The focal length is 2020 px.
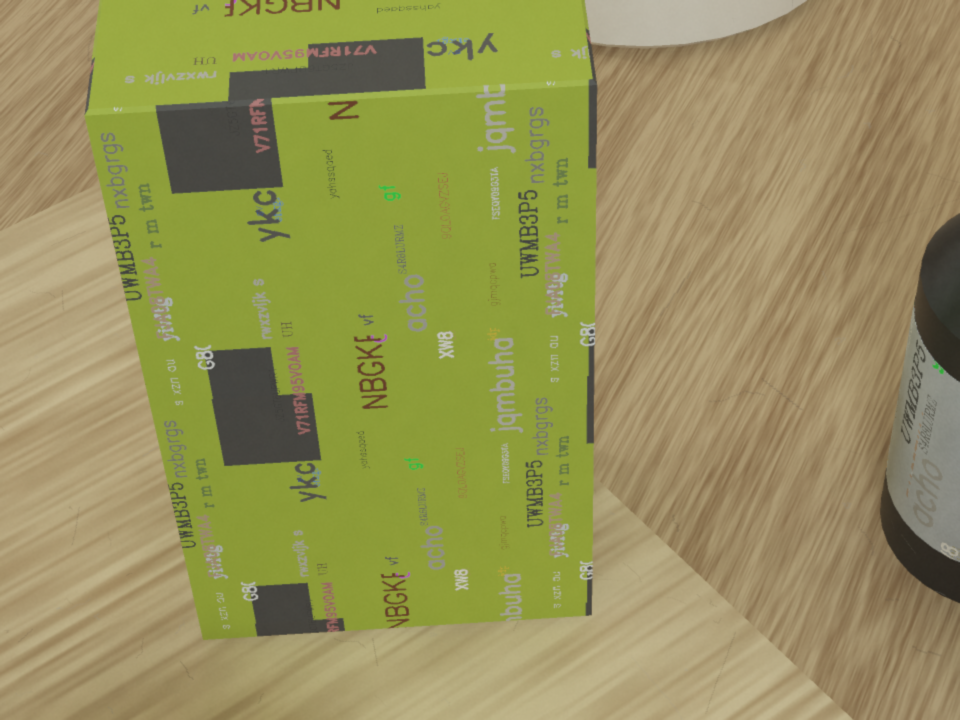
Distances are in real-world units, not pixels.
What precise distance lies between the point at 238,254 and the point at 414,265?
0.035m

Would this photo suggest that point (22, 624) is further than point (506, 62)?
Yes

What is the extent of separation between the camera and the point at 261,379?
0.424 meters

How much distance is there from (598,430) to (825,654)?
0.089m

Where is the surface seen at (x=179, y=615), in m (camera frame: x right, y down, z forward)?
(-0.074, 0.063, 0.495)

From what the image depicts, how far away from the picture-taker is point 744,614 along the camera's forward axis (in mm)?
490

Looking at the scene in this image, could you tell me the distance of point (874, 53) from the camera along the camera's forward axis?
63.9cm

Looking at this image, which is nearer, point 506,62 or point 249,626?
point 506,62

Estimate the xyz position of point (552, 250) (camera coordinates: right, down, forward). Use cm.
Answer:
(1.4, -2.2, 40.1)

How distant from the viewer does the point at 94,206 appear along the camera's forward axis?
601 millimetres

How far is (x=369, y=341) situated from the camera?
41.7 centimetres

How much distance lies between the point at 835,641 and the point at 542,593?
71 millimetres

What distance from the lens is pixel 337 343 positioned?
0.417 metres

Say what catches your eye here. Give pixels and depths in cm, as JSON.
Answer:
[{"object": "box", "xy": [361, 299], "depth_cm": 40.8}]

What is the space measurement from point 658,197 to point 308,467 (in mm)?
190

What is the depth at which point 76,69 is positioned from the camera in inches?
25.48

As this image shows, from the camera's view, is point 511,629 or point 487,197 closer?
point 487,197

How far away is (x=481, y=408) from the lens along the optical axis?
0.434 m
